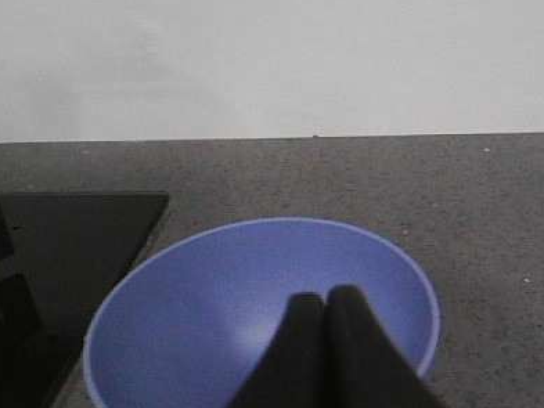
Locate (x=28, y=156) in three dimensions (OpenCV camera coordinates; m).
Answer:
(-0.217, -0.043, 0.629)

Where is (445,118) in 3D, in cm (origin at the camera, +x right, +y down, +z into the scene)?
(15.1, -7.5, 57.8)

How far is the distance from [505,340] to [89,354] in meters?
0.215

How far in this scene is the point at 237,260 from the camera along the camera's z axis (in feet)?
1.198

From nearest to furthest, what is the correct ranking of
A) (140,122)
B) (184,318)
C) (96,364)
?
(96,364)
(184,318)
(140,122)

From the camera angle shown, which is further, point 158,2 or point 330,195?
point 158,2

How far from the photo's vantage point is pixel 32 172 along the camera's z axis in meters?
0.602

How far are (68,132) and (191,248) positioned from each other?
33.9 centimetres

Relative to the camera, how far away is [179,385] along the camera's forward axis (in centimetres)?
34.0

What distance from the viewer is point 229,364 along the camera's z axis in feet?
1.170

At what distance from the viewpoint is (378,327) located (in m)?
0.099

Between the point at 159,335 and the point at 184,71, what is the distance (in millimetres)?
310

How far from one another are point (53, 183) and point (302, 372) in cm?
52.8

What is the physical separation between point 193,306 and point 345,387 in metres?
0.278

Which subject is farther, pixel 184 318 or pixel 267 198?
pixel 267 198

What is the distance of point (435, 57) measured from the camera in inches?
21.66

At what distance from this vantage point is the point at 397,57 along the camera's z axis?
55.6 cm

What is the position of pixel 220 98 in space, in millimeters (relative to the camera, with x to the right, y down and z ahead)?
(-45, -94, 602)

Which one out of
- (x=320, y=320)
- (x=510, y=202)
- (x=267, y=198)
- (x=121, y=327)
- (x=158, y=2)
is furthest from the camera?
(x=158, y=2)

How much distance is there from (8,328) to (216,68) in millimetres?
273

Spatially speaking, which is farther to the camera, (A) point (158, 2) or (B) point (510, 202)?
(A) point (158, 2)

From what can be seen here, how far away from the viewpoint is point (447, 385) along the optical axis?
34.6 cm

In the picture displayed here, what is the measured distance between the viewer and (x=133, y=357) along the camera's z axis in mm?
327
